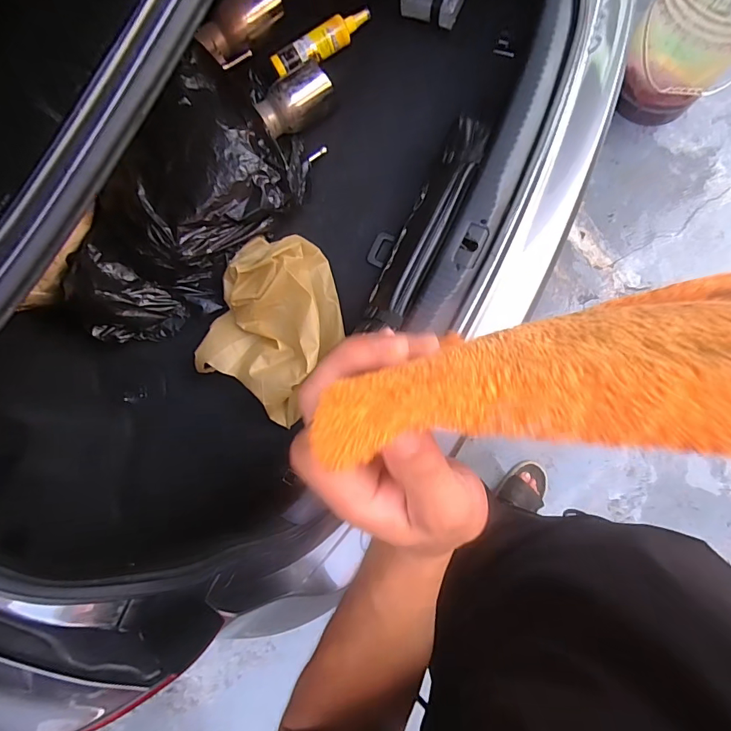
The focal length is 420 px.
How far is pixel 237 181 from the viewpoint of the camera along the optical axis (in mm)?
745

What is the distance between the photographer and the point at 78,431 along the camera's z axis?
832 millimetres

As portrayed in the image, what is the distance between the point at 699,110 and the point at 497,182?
109.9cm

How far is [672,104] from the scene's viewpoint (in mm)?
1176

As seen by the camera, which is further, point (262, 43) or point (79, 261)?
point (262, 43)

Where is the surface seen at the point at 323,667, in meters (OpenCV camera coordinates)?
(-0.030, 0.215, 0.302)

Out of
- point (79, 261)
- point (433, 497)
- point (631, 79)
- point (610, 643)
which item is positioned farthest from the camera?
point (631, 79)

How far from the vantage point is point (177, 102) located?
2.352 feet

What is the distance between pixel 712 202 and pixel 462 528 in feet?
5.031

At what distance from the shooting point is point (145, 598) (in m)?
0.426

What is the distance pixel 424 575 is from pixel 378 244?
2.343 feet

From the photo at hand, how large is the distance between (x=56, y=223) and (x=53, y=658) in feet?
1.203

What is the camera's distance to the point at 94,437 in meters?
0.867

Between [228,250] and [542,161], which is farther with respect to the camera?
[228,250]

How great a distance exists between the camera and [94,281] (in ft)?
2.542

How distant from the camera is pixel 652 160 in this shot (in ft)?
4.159

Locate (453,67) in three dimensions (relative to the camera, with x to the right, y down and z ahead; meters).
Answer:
(0.184, -0.621, 0.884)

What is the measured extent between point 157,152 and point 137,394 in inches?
18.16

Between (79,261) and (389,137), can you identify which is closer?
(79,261)

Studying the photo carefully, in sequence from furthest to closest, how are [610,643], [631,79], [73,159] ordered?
[631,79], [73,159], [610,643]

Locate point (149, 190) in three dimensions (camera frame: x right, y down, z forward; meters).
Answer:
(-0.375, -0.304, 0.738)

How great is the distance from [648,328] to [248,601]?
58.5 centimetres

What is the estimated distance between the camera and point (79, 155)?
340 mm
